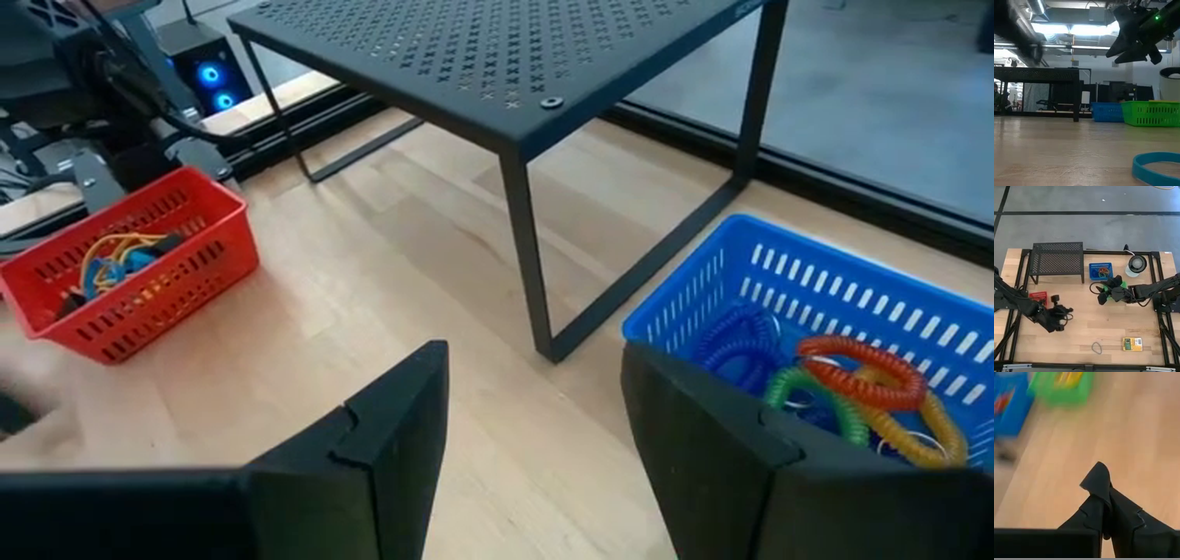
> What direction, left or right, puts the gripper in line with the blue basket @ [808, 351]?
right
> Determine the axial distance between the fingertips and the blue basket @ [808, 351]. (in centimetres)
12.5 centimetres
